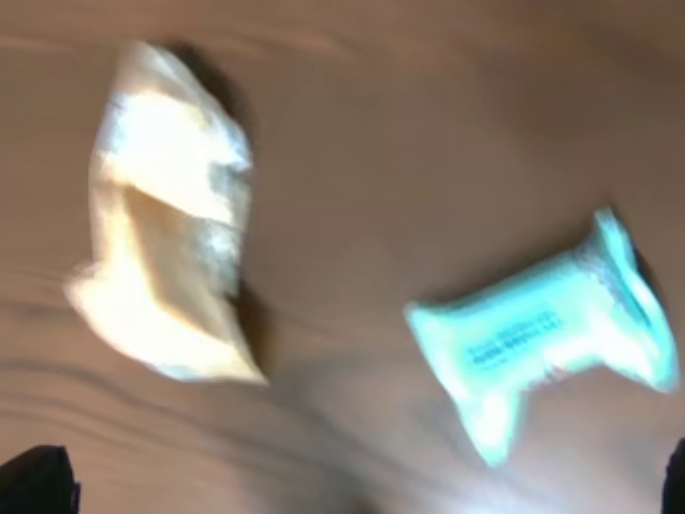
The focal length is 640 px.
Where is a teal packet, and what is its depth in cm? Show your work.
Location: (566, 318)
Edge pixels: (447, 393), (651, 292)
Apparent size = √((651 − 447)² + (393 − 292)²) = 228 px
Actual size ≈ 11.4 cm
Depth = focal length × actual size ÷ apparent size = 640 × 11.4 ÷ 228 = 32.0 cm
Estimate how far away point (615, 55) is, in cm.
35.9
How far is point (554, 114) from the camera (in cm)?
36.7
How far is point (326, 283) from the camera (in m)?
0.400
